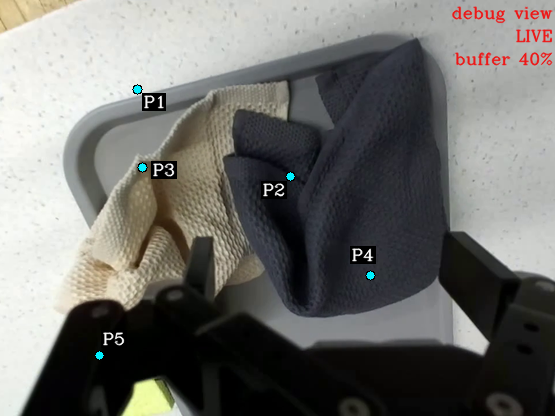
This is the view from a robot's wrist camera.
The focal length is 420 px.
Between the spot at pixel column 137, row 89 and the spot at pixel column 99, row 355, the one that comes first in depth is the spot at pixel column 99, row 355.
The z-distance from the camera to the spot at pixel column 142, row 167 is 30.1cm.
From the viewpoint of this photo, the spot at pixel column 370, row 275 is 34.6cm away.
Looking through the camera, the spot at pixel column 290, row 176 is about 32.9cm away.
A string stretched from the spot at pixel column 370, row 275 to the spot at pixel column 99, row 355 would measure 28.1cm.
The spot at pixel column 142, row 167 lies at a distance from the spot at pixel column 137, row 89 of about 6.3cm.
